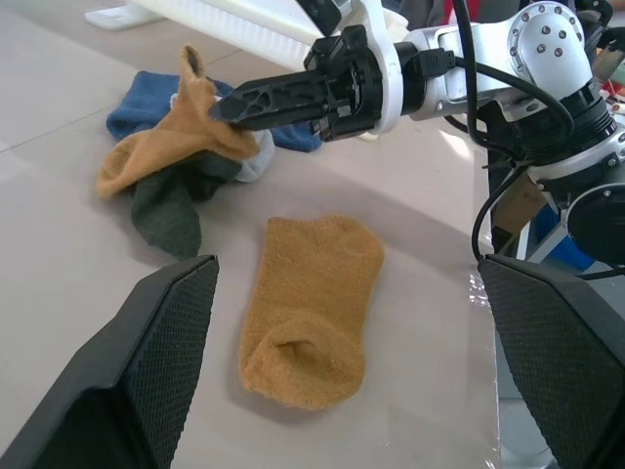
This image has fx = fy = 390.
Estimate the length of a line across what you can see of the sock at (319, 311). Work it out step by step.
True size ≈ 7.6 cm
Endpoints: (252, 300), (363, 319)
Size in pixels = √((363 − 252)² + (319 − 300)²) = 113 px
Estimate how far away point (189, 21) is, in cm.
41.3
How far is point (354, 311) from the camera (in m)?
0.257
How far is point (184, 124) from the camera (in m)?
0.255
